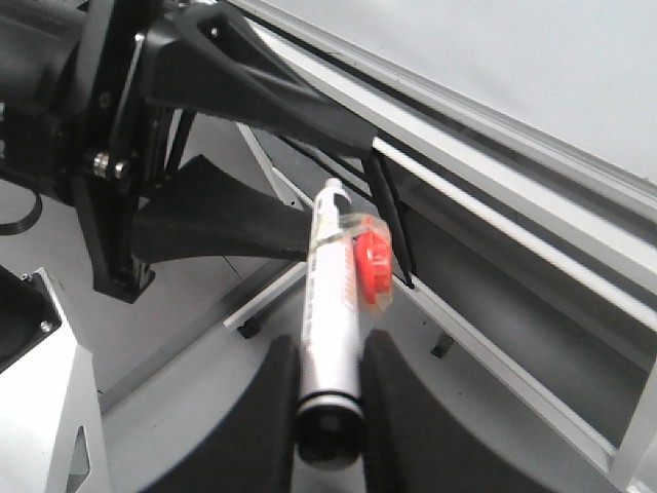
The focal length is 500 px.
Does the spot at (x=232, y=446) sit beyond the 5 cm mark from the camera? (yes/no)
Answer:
yes
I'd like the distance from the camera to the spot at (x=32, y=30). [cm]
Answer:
15.7
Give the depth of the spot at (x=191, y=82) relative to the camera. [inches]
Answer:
6.4
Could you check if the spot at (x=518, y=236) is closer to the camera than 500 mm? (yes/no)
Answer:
yes
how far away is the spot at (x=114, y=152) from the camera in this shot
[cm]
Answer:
17.7
